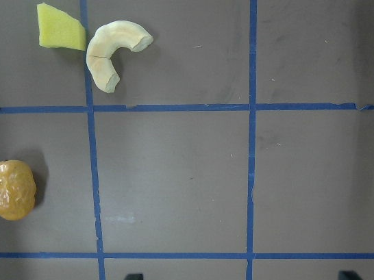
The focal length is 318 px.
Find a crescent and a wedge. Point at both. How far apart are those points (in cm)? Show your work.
Crescent: at (112, 48), depth ≈ 44.7 cm
Wedge: at (60, 28), depth ≈ 43.8 cm
Gap across the image ≈ 7.4 cm
Depth gap = 44.7 - 43.8 = 0.9 cm
Distance = √(gap across the image² + depth gap²) = √(7.4² + 0.9²) = 7.5 cm
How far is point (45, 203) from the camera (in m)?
0.51
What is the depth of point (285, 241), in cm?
51.4
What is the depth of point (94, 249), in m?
0.52
